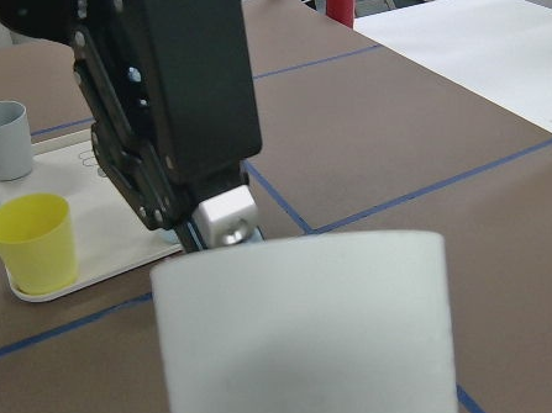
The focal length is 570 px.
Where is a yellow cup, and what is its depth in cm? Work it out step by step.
Position in the image: (30, 231)
Endpoints: (24, 196), (38, 294)
Span in the image = sqrt((38 - 24)**2 + (294 - 196)**2) = 99 px
Actual span ~ 9.7 cm
Distance = focal length * actual span / span in the image = 570 * 9.7 / 99 = 55.8 cm
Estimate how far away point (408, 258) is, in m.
0.124
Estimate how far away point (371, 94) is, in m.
0.914
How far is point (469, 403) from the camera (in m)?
0.456
